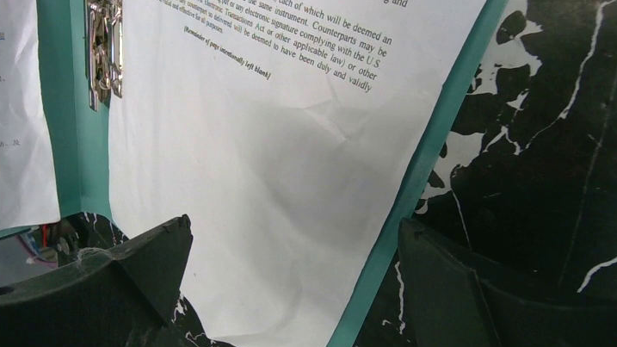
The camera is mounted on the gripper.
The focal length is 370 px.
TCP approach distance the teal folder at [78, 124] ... 15 cm
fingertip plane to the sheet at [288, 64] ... 6 cm
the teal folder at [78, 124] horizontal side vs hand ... left
